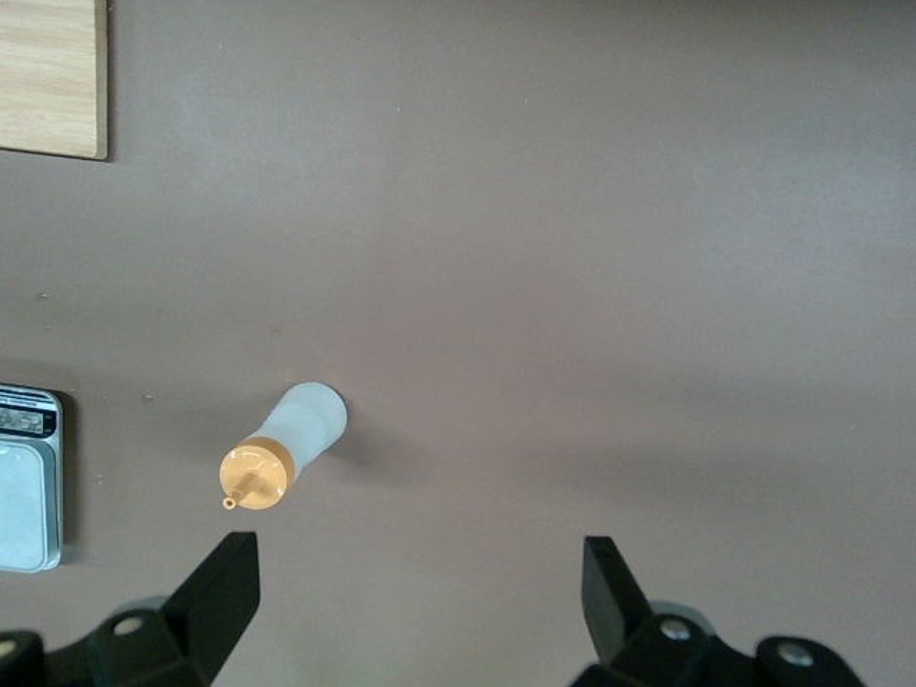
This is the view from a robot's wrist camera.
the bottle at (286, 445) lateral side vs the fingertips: left
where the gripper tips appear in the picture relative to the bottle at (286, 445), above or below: below
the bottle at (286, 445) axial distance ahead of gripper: 0.271 m
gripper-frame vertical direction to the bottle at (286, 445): down
